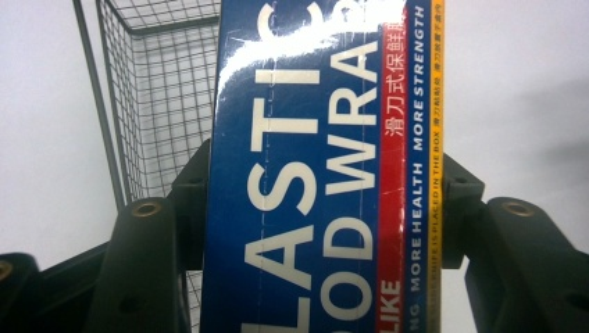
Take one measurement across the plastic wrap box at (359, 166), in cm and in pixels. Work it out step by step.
Physical size ≈ 5.5 cm
Endpoints: (210, 165), (442, 167)
Size in the image = sqrt((442 - 210)^2 + (167 - 165)^2) = 232 px
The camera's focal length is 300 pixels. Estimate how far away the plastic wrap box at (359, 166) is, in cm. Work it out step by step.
Depth = focal length * physical size / size in the image = 300 * 5.5 / 232 = 7.1 cm
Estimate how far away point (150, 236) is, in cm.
6.3
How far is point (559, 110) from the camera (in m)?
0.322
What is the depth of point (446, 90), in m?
0.311
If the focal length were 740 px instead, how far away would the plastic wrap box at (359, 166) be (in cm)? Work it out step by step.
Depth = focal length * physical size / size in the image = 740 * 5.5 / 232 = 17.5 cm
